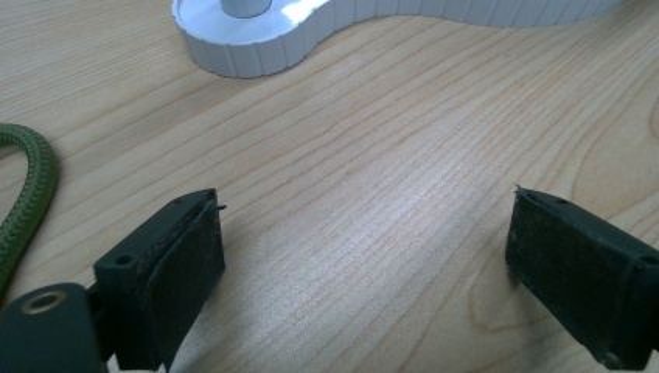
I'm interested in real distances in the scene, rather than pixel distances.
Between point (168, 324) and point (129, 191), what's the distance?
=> About 2.4 inches
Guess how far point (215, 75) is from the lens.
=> About 5.3 inches
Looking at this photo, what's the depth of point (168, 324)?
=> About 2.5 inches
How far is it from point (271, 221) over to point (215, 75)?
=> About 2.7 inches
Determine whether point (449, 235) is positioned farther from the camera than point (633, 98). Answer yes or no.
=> No
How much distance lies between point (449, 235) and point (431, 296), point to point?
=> About 0.8 inches
